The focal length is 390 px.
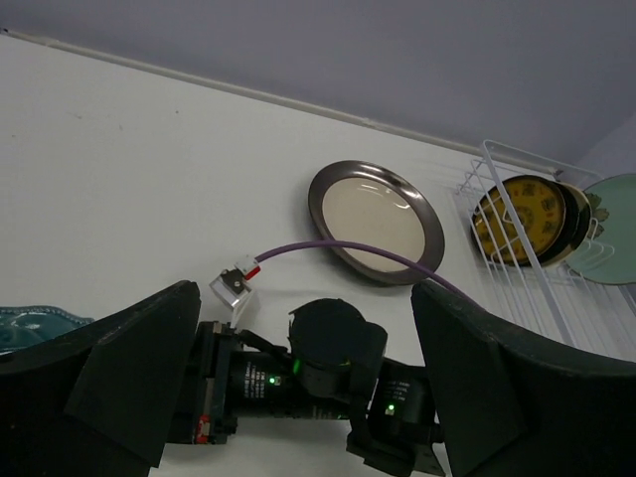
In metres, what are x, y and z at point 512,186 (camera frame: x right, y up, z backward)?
(0.316, 0.095, -0.637)

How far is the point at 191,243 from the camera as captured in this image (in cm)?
46.2

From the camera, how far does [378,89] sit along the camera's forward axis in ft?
2.38

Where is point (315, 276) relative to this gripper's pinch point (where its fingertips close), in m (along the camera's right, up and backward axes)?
(-0.001, -0.026, -0.353)

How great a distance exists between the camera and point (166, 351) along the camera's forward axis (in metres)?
0.12

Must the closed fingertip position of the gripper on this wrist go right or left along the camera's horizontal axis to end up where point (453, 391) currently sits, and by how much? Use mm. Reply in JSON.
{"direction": "right", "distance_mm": 43}

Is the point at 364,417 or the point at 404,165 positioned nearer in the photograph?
the point at 364,417

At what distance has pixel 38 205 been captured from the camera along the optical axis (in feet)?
1.37

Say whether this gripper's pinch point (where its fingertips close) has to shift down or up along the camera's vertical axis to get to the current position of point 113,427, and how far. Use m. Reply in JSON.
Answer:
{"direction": "down", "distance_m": 0.027}

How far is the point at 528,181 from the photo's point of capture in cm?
61.7

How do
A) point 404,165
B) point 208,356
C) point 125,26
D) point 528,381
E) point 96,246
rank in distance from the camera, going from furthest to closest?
point 404,165, point 125,26, point 96,246, point 208,356, point 528,381

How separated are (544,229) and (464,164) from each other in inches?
10.49

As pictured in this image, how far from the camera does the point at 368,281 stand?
0.53 metres

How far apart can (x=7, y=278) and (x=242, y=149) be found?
0.33m

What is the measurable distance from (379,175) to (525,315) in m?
0.32

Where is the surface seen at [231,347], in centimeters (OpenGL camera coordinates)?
(-7.7, -8.8, -33.1)

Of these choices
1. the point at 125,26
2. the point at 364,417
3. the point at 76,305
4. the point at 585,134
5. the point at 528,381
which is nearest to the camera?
the point at 528,381

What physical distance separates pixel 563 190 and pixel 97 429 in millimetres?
665

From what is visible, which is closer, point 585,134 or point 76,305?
point 76,305

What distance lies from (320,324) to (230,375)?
0.10m

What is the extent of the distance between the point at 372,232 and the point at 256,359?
0.973 feet

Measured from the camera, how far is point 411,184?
0.64m

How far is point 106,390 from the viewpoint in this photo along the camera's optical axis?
0.09 metres

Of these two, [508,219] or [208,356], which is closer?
[208,356]

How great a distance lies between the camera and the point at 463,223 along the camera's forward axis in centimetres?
68.7

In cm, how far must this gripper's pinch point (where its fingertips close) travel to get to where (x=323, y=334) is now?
14.1

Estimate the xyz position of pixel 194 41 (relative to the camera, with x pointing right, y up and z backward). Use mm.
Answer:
(-200, 321, -610)
